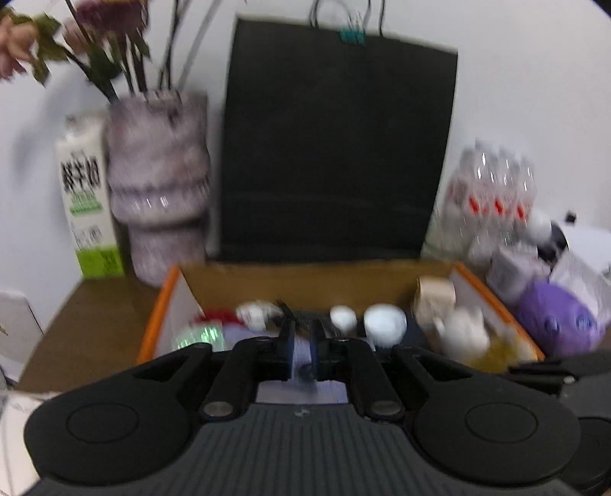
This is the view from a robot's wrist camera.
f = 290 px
**Let me know the depth of the white jar @ x=383, y=324.
(A) 39.4 centimetres
(B) 24.9 centimetres
(C) 62.2 centimetres
(D) 15.7 centimetres**
B

**How far back from the lens is the milk carton @ x=86, y=190?
(A) 27.2 centimetres
(B) 48.1 centimetres**
A

**In this picture, how far from the camera is the spot at x=530, y=214?
(A) 9.8 centimetres
(B) 20.4 centimetres
(C) 42.8 centimetres
(D) 89.5 centimetres**
C

**i need the depth for the black paper bag @ x=336, y=152
(A) 16.1 centimetres
(B) 28.7 centimetres**
B

**does the camera sit more than 60 centimetres from the cardboard box @ x=305, y=278
(A) Yes
(B) No**
B

**Give me the depth of the beige carton @ x=435, y=295.
(A) 28.1 centimetres
(B) 59.4 centimetres
(C) 125.6 centimetres**
A

**Straight-line distance, the black paper bag @ x=336, y=152 to the cardboard box @ x=305, y=278?
(A) 13.6 centimetres
(B) 21.0 centimetres
(C) 5.6 centimetres
(D) 8.7 centimetres**
A

